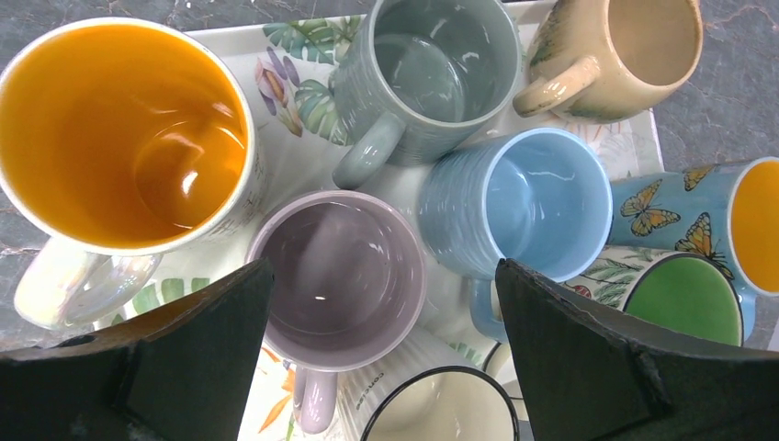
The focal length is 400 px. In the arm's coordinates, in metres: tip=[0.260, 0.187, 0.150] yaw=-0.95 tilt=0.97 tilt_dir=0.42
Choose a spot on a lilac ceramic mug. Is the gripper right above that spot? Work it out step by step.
Lilac ceramic mug: pixel (336, 241)
Spot straight below the gripper: (332, 254)
Error right in the image ≈ 0.003 m
Error up in the image ≈ 0.010 m
Image right, in the arm's axes = (cos(yaw), sin(yaw)) = (cos(-0.95), sin(-0.95)) = (0.582, -0.813)
Image up, in the arm's axes = (-sin(yaw), cos(yaw)) = (0.813, 0.582)
Move = error right * image right + error up * image up = 0.003 * (0.582, -0.813) + 0.010 * (0.813, 0.582) = (0.010, 0.003) m
Goal = tip + move = (0.260, 0.187) + (0.010, 0.003) = (0.270, 0.190) m
Length of the move = sqrt(0.010^2 + 0.003^2) = 0.010 m
Lined up (within 0.02 m)? 0.010 < 0.02, so yes
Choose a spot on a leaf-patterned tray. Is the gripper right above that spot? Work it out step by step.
Leaf-patterned tray: pixel (282, 57)
Spot straight below the gripper: (332, 254)
Error right in the image ≈ -0.036 m
Error up in the image ≈ 0.139 m
Image right, in the arm's axes = (cos(yaw), sin(yaw)) = (cos(-0.95), sin(-0.95)) = (0.582, -0.813)
Image up, in the arm's axes = (-sin(yaw), cos(yaw)) = (0.813, 0.582)
Move = error right * image right + error up * image up = -0.036 * (0.582, -0.813) + 0.139 * (0.813, 0.582) = (0.092, 0.110) m
Goal = tip + move = (0.260, 0.187) + (0.092, 0.110) = (0.352, 0.297) m
Length of the move = sqrt(0.092^2 + 0.110^2) = 0.143 m
Lined up (within 0.02 m)? 0.143 >= 0.02, so no
